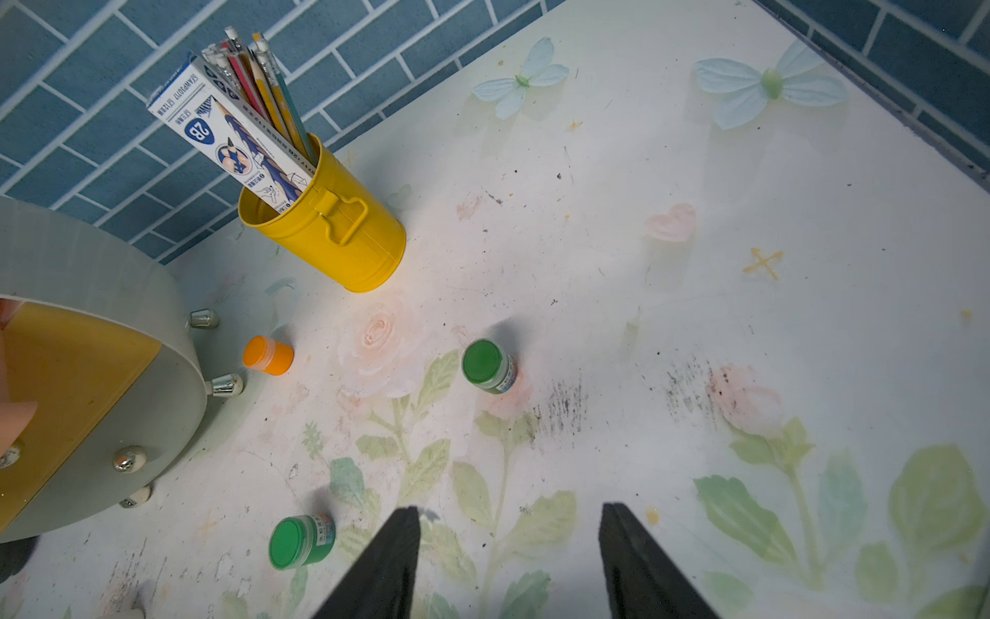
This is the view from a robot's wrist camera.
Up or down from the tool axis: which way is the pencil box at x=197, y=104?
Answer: Up
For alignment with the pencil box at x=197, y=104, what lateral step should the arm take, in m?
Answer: 0.215 m left
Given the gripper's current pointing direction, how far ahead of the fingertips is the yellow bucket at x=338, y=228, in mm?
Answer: 248 mm
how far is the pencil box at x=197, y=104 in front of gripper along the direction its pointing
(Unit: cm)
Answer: 21.8 cm
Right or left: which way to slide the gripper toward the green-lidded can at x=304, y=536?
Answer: Left
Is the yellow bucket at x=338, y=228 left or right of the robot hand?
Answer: Left
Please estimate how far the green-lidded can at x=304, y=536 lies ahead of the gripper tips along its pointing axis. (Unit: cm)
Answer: 10.6 cm
